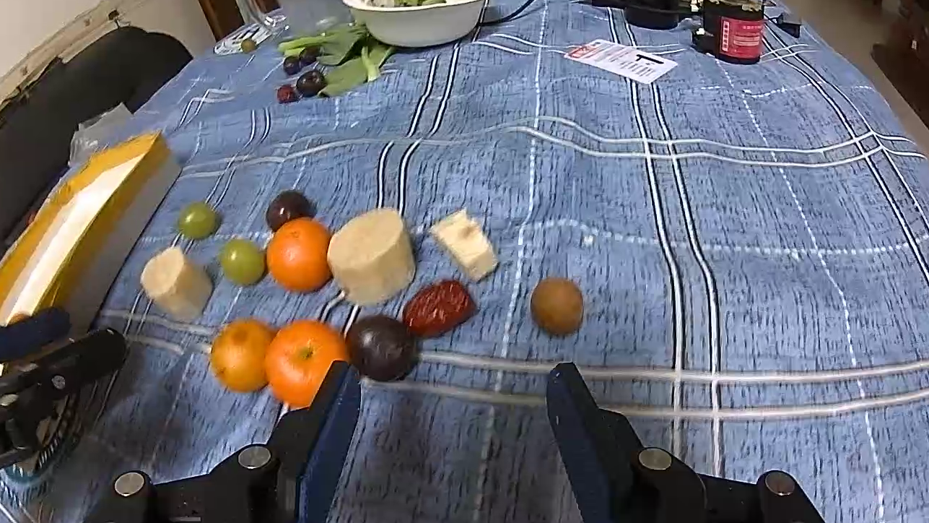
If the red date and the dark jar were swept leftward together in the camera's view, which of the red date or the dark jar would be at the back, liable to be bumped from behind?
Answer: the dark jar
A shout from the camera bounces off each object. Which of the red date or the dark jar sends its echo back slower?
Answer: the dark jar
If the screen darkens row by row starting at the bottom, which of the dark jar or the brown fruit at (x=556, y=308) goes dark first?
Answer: the brown fruit
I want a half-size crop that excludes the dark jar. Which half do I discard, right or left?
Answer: right
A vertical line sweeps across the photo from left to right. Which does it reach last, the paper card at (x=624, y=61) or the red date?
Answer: the paper card
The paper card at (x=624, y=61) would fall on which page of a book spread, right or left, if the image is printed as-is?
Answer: right
